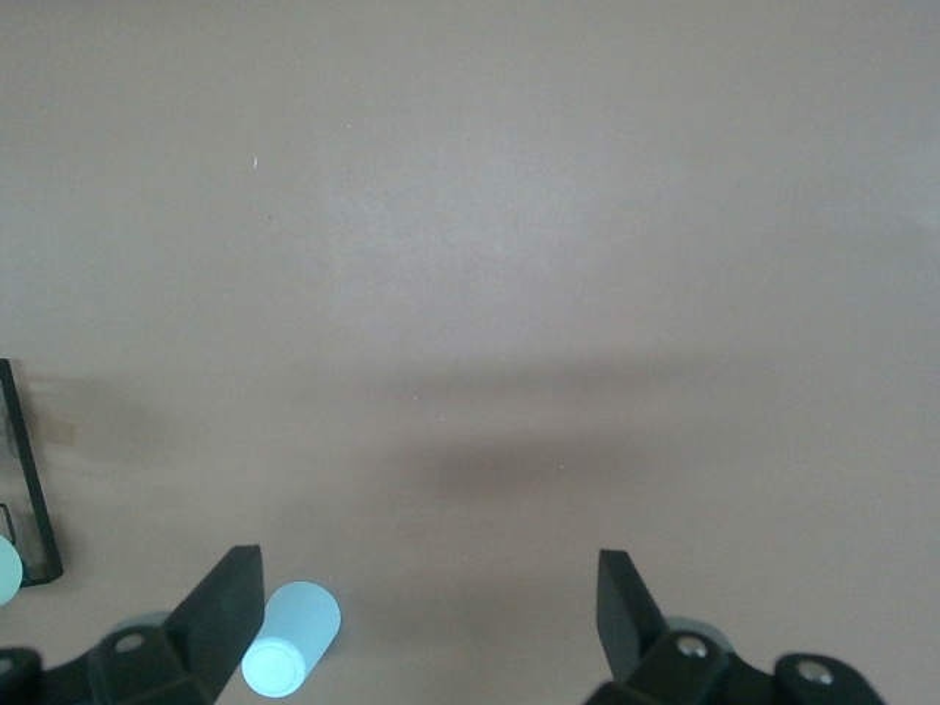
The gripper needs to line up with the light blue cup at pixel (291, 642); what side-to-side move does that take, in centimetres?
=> Left 14.3 cm
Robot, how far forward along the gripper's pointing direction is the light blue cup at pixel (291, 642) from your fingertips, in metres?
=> 0.299 m
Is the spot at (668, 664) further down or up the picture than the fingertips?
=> Down
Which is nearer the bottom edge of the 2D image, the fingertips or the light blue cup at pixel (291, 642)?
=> The light blue cup at pixel (291, 642)
